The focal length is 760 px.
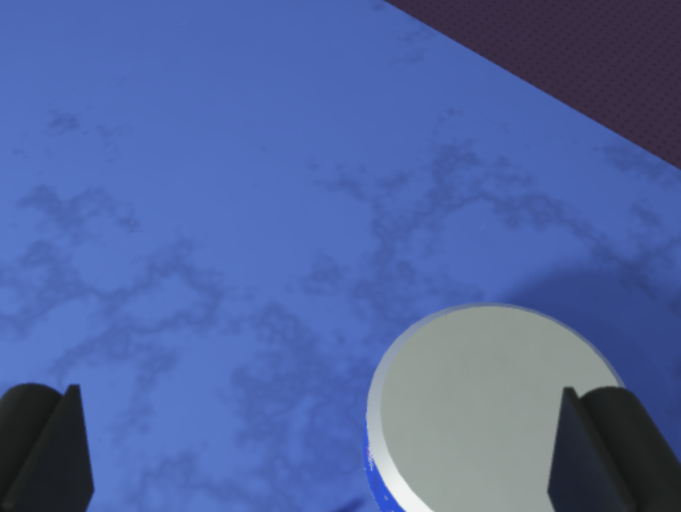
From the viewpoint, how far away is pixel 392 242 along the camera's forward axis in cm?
31.3

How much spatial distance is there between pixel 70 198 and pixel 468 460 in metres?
0.200

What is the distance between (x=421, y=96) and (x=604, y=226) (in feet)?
0.343

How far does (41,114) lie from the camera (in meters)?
0.350

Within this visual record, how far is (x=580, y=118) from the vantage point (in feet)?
1.166

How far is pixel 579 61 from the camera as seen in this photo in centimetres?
163.9

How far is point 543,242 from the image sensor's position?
31.5 centimetres

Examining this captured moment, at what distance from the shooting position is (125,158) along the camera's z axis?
33.6cm

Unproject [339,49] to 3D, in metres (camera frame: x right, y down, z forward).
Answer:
(0.000, -0.102, 0.379)

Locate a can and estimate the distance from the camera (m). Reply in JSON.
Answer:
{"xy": [476, 435], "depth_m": 0.230}

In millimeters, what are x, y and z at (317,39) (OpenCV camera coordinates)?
(-12, -109, 383)

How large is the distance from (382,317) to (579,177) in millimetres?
114

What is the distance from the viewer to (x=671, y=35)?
1694mm

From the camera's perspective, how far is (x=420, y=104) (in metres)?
0.359
